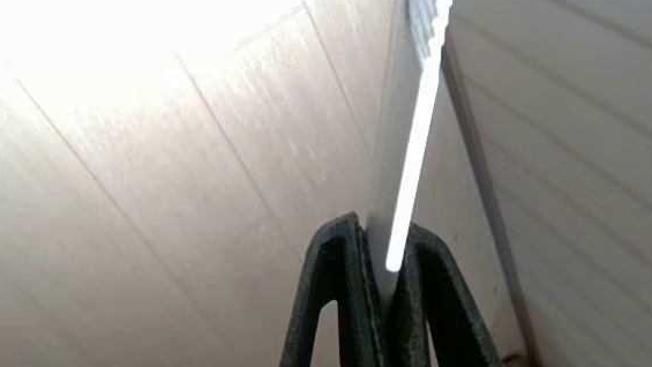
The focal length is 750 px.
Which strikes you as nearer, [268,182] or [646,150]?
[646,150]

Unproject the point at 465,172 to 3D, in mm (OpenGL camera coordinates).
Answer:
(262, 20, -1425)

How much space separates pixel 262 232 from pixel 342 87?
0.286 metres

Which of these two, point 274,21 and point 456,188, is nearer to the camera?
point 274,21

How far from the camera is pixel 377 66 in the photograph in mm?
1226

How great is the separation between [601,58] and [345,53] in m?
0.452

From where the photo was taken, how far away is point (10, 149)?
1.064m

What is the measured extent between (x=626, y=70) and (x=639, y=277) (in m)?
0.355

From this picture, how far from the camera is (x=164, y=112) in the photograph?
3.695 ft

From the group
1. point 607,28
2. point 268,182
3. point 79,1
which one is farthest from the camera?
point 268,182

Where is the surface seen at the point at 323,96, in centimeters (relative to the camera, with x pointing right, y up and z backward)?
(-0.6, 13.9, -121.7)

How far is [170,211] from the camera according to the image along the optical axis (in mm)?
1208

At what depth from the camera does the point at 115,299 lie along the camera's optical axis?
124.7 centimetres

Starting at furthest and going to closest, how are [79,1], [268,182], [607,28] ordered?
[268,182], [79,1], [607,28]

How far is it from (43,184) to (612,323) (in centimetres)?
92.5

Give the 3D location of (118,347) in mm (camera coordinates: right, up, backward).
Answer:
(-372, -291, -1295)

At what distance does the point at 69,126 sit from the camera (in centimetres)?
108.0

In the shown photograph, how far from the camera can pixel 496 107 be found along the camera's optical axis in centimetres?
118.0

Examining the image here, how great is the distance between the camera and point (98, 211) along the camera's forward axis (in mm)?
1160

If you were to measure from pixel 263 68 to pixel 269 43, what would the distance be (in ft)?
0.131

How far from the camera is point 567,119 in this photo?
997mm

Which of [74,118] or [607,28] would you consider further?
[74,118]

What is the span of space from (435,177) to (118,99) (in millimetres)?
597
